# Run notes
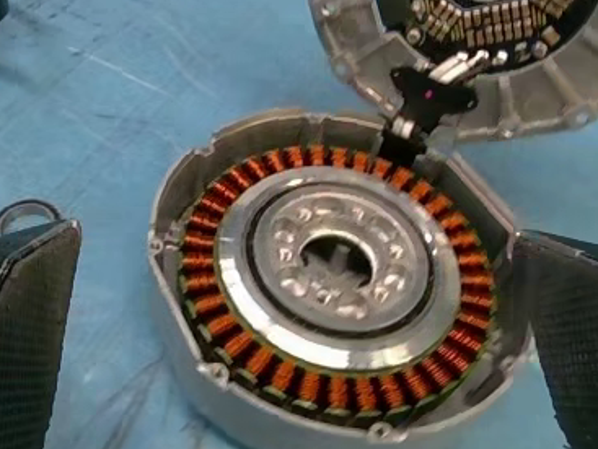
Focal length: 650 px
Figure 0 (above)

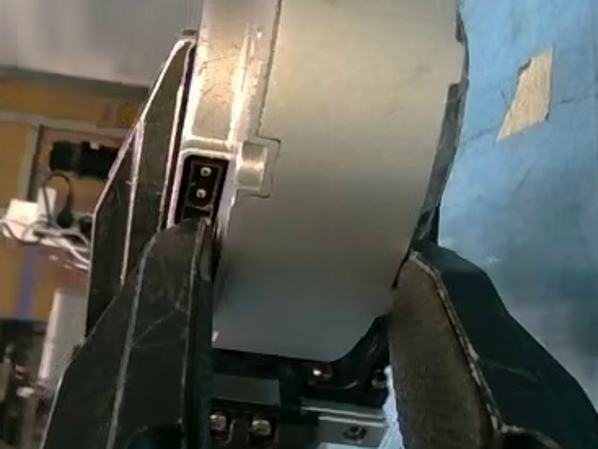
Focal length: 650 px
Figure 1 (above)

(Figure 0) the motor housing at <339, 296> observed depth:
15.2 centimeters
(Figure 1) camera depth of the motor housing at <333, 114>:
8.0 centimeters
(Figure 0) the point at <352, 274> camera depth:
16.1 centimeters
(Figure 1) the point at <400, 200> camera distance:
8.4 centimeters
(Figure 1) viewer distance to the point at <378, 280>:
9.1 centimeters
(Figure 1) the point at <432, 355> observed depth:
7.9 centimeters
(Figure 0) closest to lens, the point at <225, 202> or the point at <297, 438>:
the point at <297, 438>
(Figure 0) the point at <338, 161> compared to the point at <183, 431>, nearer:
the point at <183, 431>
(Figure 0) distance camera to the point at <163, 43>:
24.5 centimeters
